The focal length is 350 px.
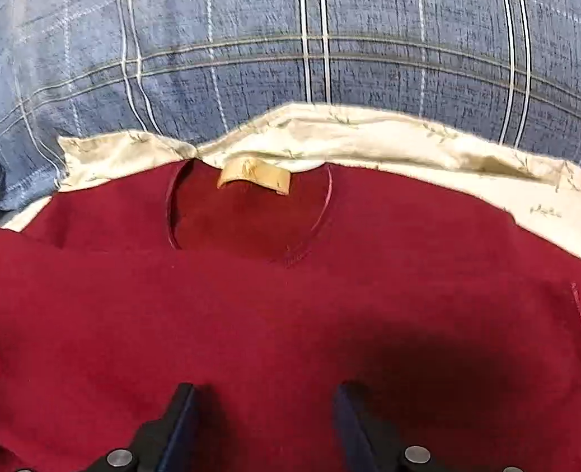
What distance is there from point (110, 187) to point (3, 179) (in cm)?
25.0

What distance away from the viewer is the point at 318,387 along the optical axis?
110 millimetres

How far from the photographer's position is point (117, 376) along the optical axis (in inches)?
4.61

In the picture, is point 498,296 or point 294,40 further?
point 294,40

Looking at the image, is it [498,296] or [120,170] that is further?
[120,170]

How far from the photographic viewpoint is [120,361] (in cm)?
12.1

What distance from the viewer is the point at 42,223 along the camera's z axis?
20.0 centimetres

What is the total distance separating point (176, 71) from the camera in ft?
0.796

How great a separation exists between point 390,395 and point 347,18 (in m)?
0.234

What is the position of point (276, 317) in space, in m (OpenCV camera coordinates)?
(-0.005, 0.031, 0.130)

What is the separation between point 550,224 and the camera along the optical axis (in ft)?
0.565

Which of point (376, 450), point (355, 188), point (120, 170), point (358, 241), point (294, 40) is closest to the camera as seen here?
point (376, 450)

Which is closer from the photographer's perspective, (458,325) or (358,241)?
(458,325)

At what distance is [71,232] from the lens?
193 mm

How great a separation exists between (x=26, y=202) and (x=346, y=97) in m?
0.366

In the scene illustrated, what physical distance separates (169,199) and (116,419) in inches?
5.29

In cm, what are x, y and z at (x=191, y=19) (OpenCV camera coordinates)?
(-7.1, -17.4, 22.4)

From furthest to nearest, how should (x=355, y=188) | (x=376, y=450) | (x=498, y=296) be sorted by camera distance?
(x=355, y=188), (x=498, y=296), (x=376, y=450)

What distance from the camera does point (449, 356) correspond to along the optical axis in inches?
4.42

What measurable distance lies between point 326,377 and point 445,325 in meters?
0.051

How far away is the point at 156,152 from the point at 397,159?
0.191 metres

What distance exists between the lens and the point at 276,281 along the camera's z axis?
14.3cm

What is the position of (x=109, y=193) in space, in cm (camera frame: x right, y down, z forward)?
(-12.4, -3.4, 21.7)
